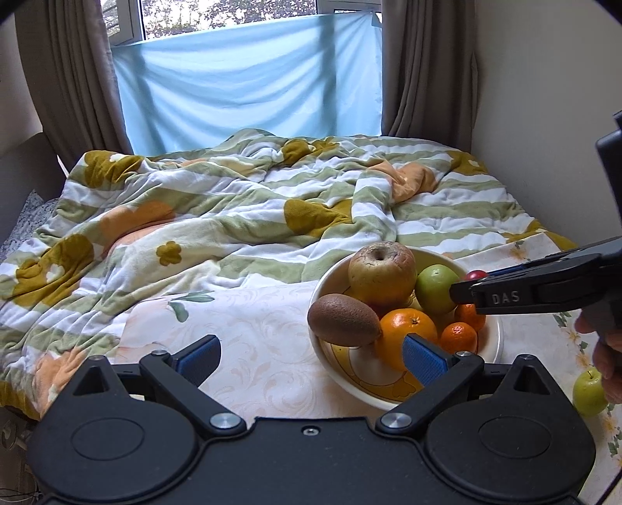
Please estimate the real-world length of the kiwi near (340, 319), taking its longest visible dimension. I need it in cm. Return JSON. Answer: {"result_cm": 6.2}
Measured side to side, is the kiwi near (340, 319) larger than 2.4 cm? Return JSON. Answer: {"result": true}
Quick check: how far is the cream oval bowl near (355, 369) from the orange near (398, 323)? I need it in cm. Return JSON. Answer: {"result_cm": 6.0}
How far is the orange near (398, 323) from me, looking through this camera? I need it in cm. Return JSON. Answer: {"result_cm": 23.2}
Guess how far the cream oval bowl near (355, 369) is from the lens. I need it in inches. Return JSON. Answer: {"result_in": 9.9}
